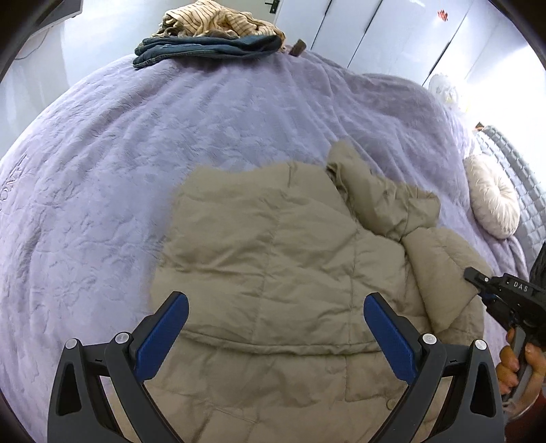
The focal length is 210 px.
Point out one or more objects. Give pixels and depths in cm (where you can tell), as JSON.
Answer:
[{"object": "round cream cushion", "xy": [493, 197]}, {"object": "lilac bedspread", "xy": [119, 154], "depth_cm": 22.9}, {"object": "sleeve", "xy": [443, 258], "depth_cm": 20.1}, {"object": "large khaki padded jacket", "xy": [273, 273], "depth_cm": 17.7}]

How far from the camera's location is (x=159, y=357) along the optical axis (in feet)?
0.221

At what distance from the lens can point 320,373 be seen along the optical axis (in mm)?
149

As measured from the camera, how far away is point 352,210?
258 mm

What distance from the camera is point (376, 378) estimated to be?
157 millimetres

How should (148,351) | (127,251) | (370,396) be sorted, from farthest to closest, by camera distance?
(127,251), (370,396), (148,351)

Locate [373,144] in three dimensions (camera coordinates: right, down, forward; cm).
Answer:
(21.8, -19.9, 40.5)

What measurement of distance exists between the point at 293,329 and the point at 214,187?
0.144m

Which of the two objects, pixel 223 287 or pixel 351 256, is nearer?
pixel 223 287

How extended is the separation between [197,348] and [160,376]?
0.040 metres

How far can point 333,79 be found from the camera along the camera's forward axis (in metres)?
0.497

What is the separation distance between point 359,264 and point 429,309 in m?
0.117

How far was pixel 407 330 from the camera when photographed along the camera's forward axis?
67 millimetres

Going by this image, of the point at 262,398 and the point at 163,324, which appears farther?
the point at 262,398

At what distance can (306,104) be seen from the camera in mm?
419

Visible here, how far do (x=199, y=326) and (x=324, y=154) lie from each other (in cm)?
33.1

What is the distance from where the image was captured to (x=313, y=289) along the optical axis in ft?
0.599

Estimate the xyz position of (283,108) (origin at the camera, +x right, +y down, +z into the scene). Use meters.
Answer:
(0.017, -0.257, 0.381)
